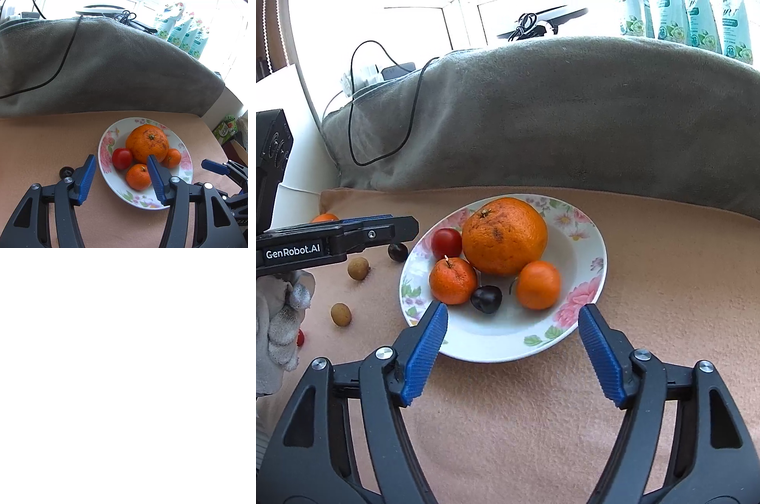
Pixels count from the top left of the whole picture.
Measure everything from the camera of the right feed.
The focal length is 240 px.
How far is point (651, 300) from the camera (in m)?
0.166
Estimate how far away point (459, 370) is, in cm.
16.0
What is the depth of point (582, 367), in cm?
14.4
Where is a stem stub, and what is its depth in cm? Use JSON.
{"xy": [447, 260], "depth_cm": 18.9}
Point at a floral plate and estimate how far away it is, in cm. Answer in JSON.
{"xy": [587, 267], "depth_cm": 17.9}
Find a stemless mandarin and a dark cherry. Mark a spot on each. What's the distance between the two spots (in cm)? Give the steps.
Stemless mandarin: at (537, 284), depth ≈ 16.3 cm
Dark cherry: at (486, 298), depth ≈ 18.1 cm
Gap across the image ≈ 4.0 cm
Depth gap = 18.1 − 16.3 = 1.8 cm
Straight-line distance = √(gap across the image² + depth gap²) = √(4.0² + 1.8²) = 4.4 cm
